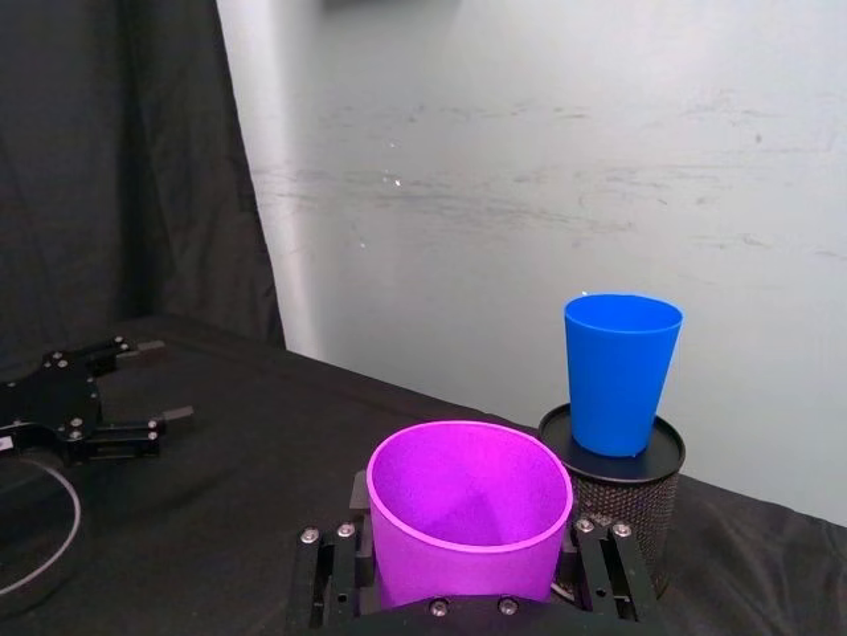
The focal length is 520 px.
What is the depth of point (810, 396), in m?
0.605
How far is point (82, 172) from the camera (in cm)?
74.2
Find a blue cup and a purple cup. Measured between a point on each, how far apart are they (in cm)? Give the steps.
Blue cup: at (622, 337), depth ~ 26.1 cm
Purple cup: at (442, 467), depth ~ 16.0 cm
Offset across the image ~ 10.1 cm
Depth offset = 26.1 - 16.0 = 10.1 cm
Straight-line distance = sqrt(offset across the image**2 + depth offset**2) = sqrt(10.1**2 + 10.1**2) = 14.3 cm
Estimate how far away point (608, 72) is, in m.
0.621
